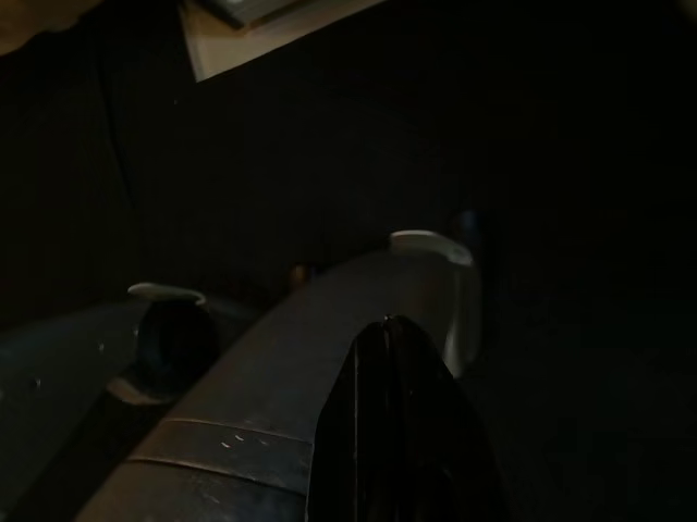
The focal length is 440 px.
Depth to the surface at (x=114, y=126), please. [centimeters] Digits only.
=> 76.1
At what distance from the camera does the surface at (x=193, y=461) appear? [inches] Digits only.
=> 4.3
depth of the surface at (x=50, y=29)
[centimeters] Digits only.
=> 81.0
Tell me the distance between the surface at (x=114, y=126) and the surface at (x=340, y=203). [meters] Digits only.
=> 0.434
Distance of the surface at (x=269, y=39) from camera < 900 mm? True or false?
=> true
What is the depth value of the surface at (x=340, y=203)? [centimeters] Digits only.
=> 64.7
